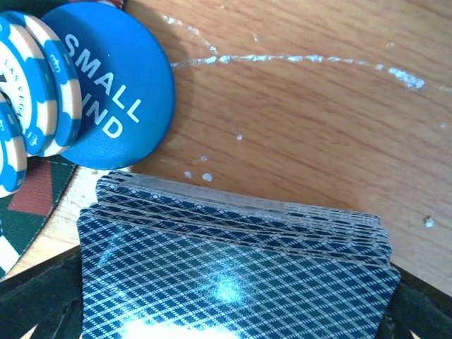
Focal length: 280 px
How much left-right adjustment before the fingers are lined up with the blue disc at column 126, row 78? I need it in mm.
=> Left by 30 millimeters.
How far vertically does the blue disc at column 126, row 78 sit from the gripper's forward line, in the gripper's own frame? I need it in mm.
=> Up by 60 millimeters.
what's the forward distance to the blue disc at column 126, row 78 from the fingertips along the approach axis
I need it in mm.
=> ~11 millimeters.
